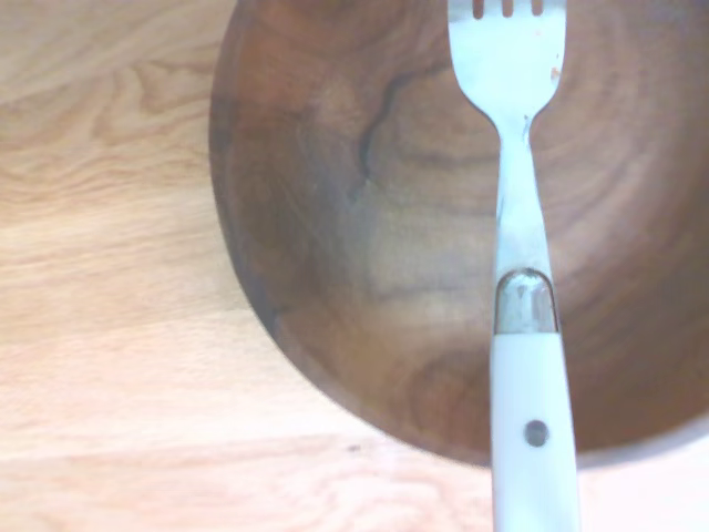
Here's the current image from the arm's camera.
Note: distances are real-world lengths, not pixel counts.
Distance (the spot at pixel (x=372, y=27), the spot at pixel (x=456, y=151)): 0.050 meters
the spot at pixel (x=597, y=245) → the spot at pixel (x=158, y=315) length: 0.168 meters
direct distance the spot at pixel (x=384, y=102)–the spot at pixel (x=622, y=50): 0.078 meters
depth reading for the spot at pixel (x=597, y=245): 0.220 meters
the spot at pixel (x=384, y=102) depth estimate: 0.232 meters
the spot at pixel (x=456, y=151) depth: 0.228 meters
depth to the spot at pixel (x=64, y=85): 0.269 meters
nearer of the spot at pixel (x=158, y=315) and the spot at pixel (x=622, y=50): the spot at pixel (x=622, y=50)
